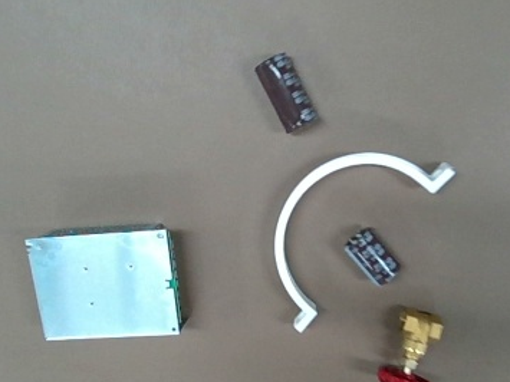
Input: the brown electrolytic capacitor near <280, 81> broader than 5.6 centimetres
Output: nope
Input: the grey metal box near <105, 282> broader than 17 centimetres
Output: nope
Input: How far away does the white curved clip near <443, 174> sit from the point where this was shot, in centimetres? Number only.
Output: 47.3
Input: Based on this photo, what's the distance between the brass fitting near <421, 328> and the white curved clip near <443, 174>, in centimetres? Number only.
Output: 13.9
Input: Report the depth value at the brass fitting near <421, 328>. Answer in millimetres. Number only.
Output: 506
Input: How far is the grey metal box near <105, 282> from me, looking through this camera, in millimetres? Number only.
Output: 501
